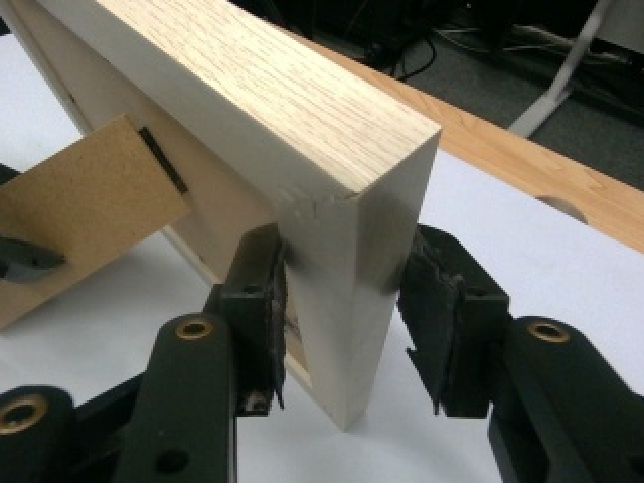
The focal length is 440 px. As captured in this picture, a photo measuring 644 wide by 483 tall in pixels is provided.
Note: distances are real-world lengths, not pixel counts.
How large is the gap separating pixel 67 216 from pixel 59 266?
27 millimetres

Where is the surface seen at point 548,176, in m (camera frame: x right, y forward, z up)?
(0.203, 0.401, 0.059)

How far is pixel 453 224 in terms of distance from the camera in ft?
1.07

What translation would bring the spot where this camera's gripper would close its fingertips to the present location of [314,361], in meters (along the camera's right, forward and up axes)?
(-0.006, 0.062, -0.041)

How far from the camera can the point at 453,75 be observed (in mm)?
1628

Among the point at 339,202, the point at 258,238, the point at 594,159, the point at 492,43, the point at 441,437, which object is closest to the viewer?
the point at 339,202

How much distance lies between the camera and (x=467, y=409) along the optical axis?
0.08m

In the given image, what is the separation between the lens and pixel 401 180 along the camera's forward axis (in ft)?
0.24

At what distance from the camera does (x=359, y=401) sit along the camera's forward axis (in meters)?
0.20

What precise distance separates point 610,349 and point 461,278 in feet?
0.83

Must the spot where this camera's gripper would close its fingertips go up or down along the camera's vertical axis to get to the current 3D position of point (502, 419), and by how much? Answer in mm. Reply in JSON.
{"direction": "down", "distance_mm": 22}

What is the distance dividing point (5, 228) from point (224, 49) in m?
0.17

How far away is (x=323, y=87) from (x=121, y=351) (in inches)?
8.66

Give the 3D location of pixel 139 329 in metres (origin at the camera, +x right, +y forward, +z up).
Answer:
(-0.108, 0.254, -0.052)

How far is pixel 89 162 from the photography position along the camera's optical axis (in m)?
0.18

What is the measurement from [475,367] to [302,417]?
172 millimetres

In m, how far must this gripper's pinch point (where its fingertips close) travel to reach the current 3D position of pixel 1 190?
0.17

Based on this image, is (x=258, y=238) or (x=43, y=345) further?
(x=43, y=345)

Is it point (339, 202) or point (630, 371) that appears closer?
point (339, 202)

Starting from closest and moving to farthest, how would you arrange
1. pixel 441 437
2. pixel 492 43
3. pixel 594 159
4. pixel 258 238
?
1. pixel 258 238
2. pixel 441 437
3. pixel 594 159
4. pixel 492 43

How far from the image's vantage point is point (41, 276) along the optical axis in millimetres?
202

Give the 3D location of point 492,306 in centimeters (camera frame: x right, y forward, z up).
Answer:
(2.8, 7.4, -1.1)

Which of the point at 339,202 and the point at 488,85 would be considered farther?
the point at 488,85

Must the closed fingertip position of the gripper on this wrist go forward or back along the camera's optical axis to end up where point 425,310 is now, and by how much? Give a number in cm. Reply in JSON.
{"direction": "back", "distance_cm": 2.2}

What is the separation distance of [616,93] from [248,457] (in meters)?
1.84

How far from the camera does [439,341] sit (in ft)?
0.27

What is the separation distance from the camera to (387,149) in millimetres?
71
